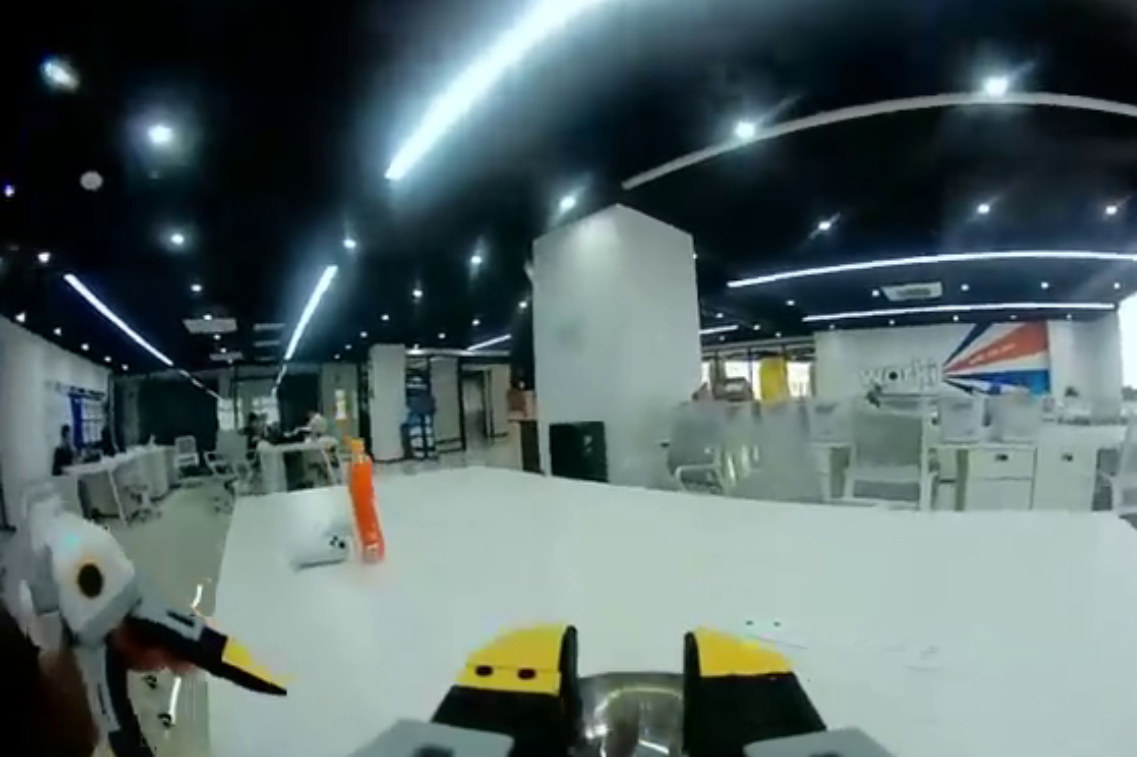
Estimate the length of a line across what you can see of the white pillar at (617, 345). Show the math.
True span ≈ 139.3 cm
Endpoints: (535, 345), (698, 345)
Span in the image = 698 - 535 = 163 px
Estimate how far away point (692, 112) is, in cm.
220.6
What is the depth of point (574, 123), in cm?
227.1
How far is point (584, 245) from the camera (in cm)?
321.1
